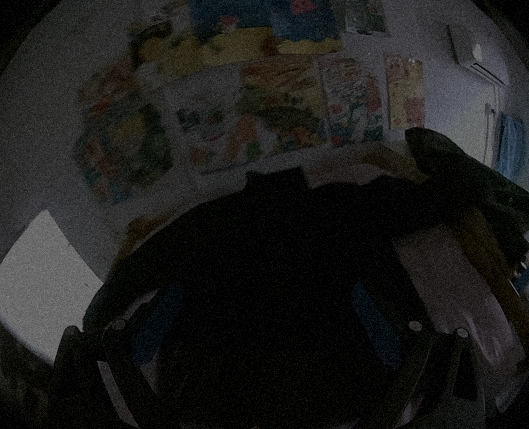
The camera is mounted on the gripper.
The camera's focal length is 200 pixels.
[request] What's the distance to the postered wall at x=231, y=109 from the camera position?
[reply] 61 centimetres
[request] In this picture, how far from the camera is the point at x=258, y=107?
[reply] 61 centimetres
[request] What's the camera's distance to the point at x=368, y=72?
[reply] 56 centimetres
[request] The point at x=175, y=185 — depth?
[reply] 73 centimetres
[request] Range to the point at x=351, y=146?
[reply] 74 centimetres
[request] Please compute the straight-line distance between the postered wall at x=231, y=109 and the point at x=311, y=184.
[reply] 38 centimetres
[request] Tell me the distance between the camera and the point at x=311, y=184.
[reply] 69 centimetres
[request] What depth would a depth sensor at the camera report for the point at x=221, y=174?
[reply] 74 centimetres
